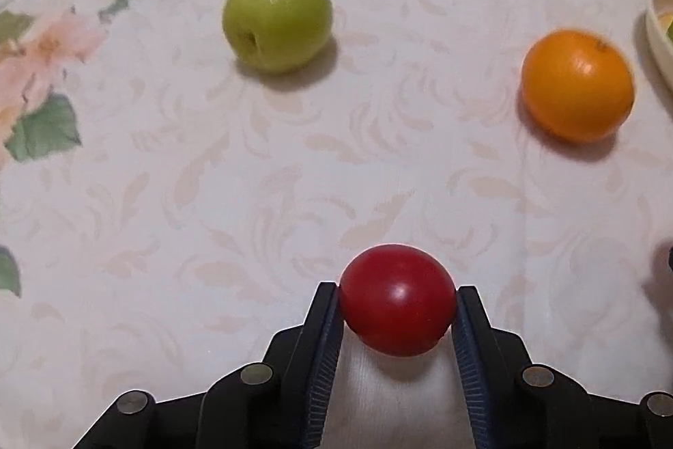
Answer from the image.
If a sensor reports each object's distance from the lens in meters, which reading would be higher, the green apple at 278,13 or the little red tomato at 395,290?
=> the green apple
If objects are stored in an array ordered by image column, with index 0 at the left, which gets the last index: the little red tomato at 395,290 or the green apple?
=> the little red tomato
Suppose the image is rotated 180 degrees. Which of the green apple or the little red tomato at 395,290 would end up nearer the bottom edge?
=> the green apple
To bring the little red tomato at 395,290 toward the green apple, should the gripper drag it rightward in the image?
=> no
